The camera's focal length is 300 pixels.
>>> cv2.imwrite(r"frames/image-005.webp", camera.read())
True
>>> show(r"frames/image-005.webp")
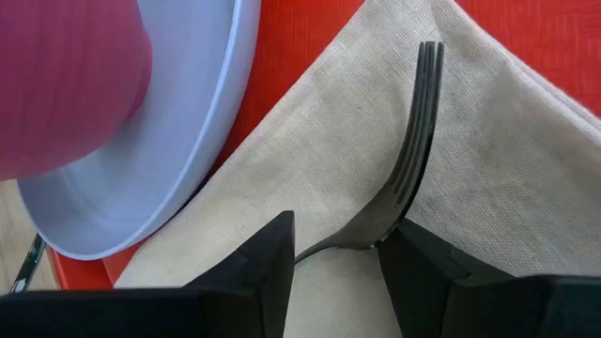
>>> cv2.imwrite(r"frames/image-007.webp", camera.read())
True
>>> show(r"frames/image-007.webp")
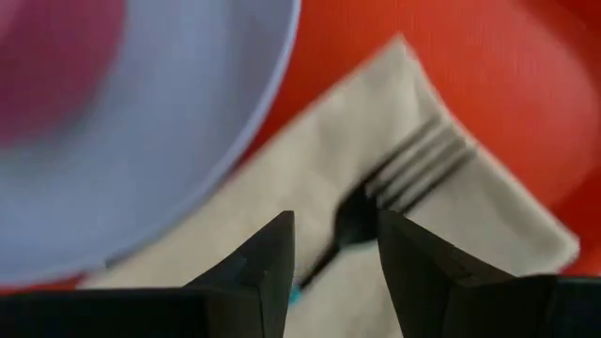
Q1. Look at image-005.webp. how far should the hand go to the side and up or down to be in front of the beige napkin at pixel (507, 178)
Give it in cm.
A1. That's 4.6 centimetres right and 2.4 centimetres up.

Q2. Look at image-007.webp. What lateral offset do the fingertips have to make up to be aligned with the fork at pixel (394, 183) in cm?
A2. Should be 3.2 centimetres right.

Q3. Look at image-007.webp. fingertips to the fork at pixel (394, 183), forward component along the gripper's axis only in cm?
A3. Roughly 3.5 centimetres ahead of the tips.

